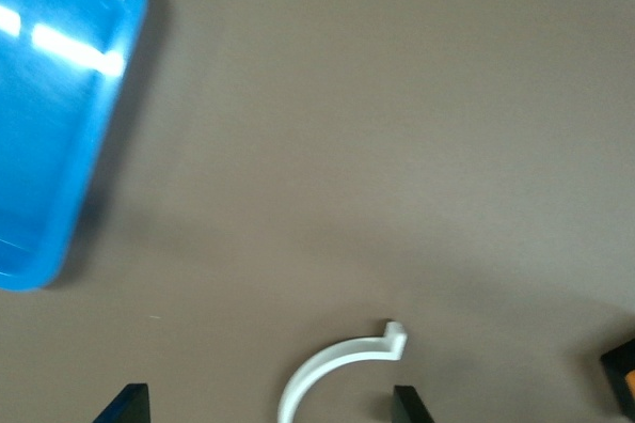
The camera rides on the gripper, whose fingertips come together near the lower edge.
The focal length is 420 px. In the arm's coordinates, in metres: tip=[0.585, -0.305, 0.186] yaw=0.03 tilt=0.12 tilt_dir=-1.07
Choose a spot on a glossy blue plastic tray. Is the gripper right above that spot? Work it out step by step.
Glossy blue plastic tray: at (28, 152)
Where the gripper would land: (272, 282)
Gap right in the image ≈ -0.189 m
Gap up in the image ≈ 0.113 m
Image right, in the arm's axes = (cos(yaw), sin(yaw)) = (cos(0.03), sin(0.03)) = (1.000, 0.030)
Image up, in the arm's axes = (-sin(yaw), cos(yaw)) = (-0.030, 1.000)
Move = gap right * image right + gap up * image up = -0.189 * (1.000, 0.030) + 0.113 * (-0.030, 1.000) = (-0.192, 0.107) m
Target = tip + move = (0.585, -0.305) + (-0.192, 0.107) = (0.393, -0.198) m
Distance to move = sqrt((-0.192)^2 + 0.107^2) = 0.220 m
Lined up (within 0.02 m)? 0.220 >= 0.02, so no
